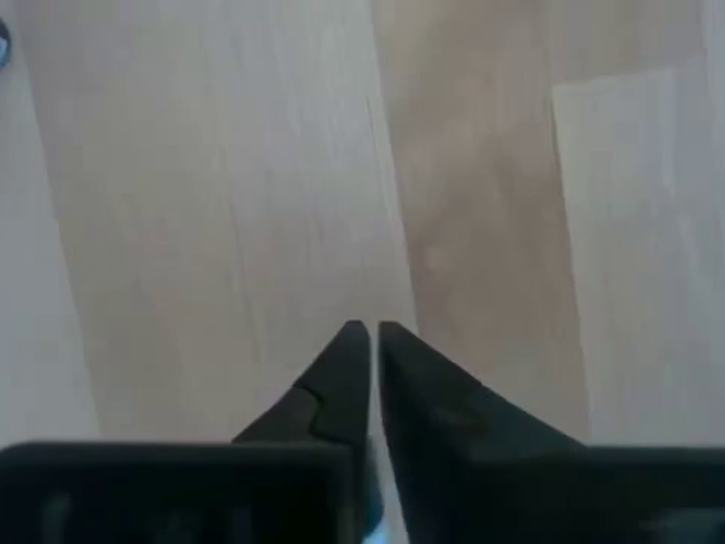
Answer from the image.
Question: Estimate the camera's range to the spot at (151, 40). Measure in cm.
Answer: The spot at (151, 40) is at a depth of 12.8cm.

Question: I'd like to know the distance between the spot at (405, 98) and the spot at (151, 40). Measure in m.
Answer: Taking depth into account, the spot at (405, 98) and the spot at (151, 40) are 0.071m apart.

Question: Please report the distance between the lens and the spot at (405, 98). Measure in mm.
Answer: The depth of the spot at (405, 98) is 138mm.

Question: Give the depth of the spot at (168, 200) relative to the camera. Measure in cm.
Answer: The spot at (168, 200) has a depth from the camera of 13.1cm.

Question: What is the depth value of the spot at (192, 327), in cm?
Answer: From the lens, the spot at (192, 327) is about 13.4cm away.

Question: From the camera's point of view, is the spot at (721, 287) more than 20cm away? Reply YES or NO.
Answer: NO

